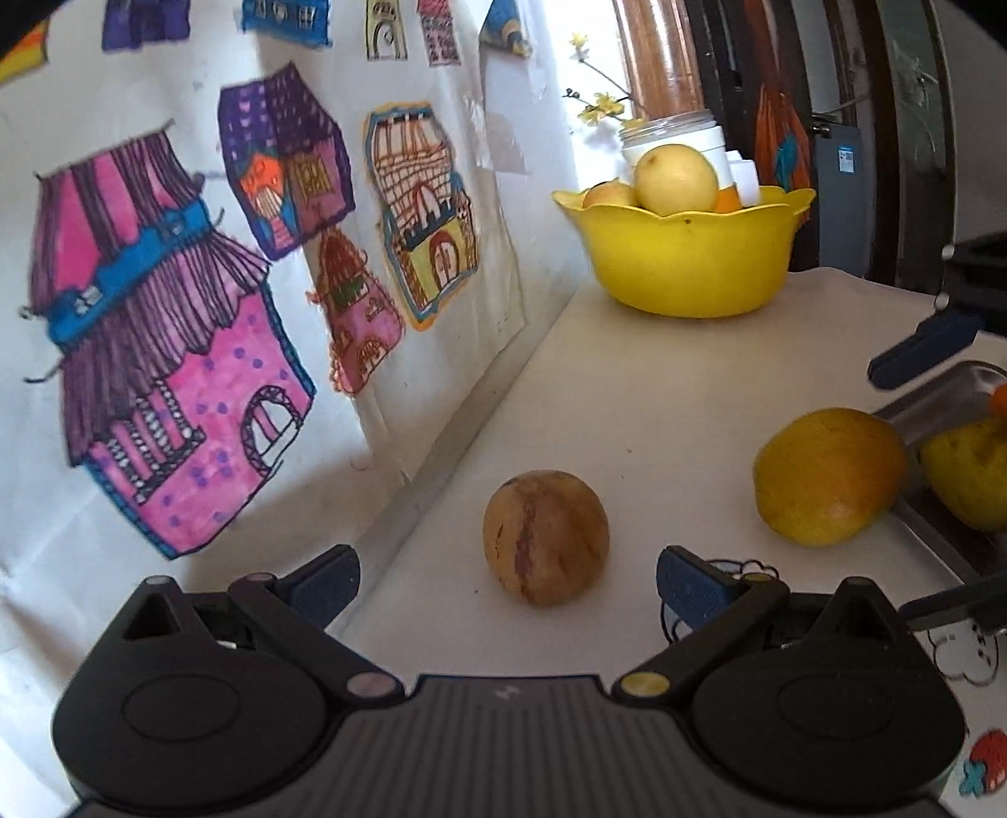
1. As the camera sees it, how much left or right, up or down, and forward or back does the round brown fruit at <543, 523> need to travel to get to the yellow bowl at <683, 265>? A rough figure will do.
4 inches to the right; 6 inches up; 5 inches forward
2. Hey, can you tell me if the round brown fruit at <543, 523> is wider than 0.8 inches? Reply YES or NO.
YES
